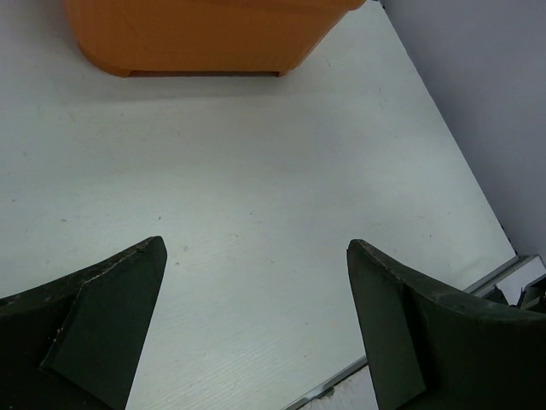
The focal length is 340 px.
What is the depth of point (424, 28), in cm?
79.2
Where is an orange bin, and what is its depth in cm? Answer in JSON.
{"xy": [206, 35], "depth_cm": 39.1}
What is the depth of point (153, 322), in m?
0.34
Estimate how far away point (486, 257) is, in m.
0.63
